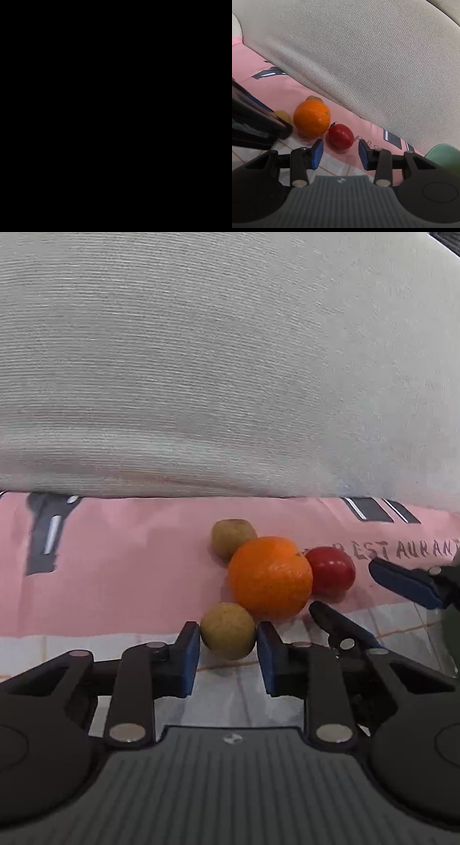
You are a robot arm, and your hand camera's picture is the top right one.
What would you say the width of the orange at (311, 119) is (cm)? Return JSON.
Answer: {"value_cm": 4.6}
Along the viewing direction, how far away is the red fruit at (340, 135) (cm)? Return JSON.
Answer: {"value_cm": 17.1}
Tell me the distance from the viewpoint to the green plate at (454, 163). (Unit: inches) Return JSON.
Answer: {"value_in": 6.0}
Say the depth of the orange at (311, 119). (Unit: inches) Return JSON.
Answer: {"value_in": 6.0}
